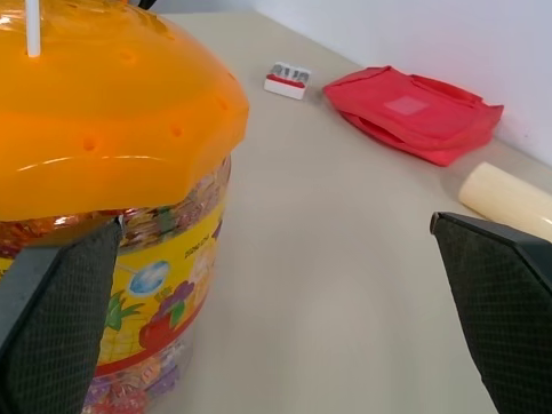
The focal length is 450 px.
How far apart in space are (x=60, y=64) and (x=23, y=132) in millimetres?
26

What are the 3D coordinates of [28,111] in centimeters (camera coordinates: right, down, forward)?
(-6.8, -2.6, 11.8)

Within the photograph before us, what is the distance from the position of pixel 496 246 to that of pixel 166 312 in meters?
0.149

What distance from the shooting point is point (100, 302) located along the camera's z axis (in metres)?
0.087

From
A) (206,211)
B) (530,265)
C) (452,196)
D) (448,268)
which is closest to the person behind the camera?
(530,265)

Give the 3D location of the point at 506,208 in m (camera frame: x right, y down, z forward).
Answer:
(0.251, 0.002, 0.497)

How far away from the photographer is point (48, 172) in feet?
0.384

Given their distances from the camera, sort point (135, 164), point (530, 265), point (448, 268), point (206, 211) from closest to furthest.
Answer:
1. point (530, 265)
2. point (448, 268)
3. point (135, 164)
4. point (206, 211)

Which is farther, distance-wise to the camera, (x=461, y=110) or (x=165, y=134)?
(x=461, y=110)

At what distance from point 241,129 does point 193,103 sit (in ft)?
0.111

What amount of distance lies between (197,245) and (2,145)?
0.086 m

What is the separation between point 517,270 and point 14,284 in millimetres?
78

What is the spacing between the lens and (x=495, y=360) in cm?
7.9

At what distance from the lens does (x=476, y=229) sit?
3.47 inches

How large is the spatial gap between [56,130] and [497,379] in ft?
0.385

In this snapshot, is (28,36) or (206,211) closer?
(28,36)

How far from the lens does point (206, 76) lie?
16.8 centimetres

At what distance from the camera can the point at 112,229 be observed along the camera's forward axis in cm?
9.6

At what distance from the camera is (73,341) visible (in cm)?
7.3

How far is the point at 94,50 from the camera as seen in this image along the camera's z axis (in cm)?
13.8

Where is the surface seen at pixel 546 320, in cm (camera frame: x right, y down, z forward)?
(4.0, 1.7, 6.7)

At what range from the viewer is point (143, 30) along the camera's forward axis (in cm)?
16.2

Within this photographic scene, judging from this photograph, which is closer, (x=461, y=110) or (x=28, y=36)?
(x=28, y=36)
